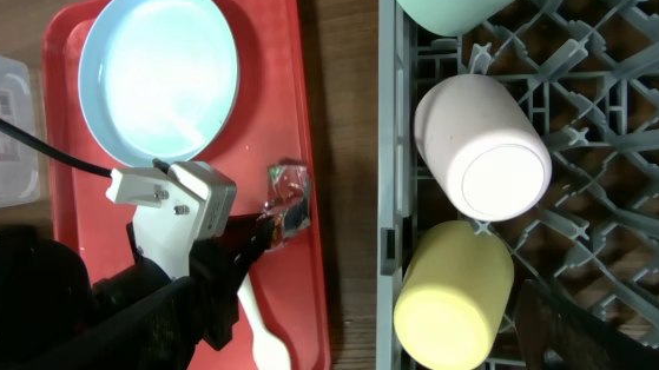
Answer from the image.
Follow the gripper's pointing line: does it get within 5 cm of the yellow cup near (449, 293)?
no
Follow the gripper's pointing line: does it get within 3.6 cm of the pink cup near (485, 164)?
no
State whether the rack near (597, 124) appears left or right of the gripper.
right
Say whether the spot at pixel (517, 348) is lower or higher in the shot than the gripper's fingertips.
lower
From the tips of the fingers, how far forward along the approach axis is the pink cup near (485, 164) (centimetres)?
10.5 cm
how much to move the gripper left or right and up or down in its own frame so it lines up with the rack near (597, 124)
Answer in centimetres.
17.6 cm to the right and 2.3 cm down
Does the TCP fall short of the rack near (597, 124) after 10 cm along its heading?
yes
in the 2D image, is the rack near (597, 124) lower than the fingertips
no
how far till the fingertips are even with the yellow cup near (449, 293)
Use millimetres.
89 mm
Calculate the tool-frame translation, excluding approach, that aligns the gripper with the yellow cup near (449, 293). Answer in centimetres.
5.1 cm to the right and 8.5 cm down
